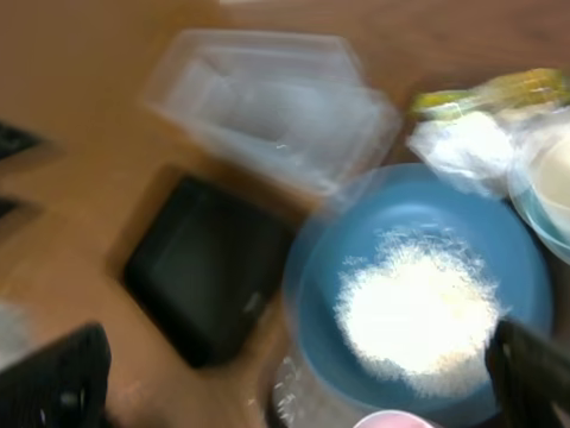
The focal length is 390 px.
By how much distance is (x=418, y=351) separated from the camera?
0.315 m

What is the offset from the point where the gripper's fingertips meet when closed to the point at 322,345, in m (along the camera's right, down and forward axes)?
(0.032, 0.082, 0.246)

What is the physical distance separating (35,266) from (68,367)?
81.6 cm

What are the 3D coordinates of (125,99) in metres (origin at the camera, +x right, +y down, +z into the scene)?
(-0.344, -0.247, 0.832)

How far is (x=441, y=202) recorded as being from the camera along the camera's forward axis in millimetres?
342

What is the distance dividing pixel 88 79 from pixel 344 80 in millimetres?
586

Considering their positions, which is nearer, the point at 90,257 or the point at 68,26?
the point at 90,257

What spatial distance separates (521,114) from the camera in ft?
1.058

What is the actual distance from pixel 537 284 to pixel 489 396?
0.090m

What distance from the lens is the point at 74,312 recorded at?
0.623 m

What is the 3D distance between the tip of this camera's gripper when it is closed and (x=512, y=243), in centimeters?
24.4

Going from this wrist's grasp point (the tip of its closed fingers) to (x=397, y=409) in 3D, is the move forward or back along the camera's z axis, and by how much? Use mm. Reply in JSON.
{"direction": "forward", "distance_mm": 191}

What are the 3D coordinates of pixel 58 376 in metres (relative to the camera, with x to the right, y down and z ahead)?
(-0.044, 0.032, 0.076)

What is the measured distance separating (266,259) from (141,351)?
214 mm

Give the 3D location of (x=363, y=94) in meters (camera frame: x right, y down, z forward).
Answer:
(0.096, -0.144, 0.462)

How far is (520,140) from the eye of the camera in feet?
0.962

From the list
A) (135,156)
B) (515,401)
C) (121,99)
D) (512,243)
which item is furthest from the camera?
(121,99)

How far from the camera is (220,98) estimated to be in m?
0.630

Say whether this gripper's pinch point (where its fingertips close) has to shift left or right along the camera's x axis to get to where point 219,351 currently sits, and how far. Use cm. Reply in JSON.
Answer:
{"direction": "left", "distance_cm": 7.5}

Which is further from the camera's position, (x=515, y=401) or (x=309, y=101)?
(x=309, y=101)

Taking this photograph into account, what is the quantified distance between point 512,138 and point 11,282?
0.903m

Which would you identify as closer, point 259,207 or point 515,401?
point 515,401

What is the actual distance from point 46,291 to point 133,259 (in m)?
0.236

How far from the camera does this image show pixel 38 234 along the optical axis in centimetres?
79.6

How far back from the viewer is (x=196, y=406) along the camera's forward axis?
0.426 metres

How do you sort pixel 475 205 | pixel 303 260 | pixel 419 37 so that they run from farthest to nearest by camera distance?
pixel 419 37
pixel 303 260
pixel 475 205

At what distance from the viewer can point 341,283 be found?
0.380 metres
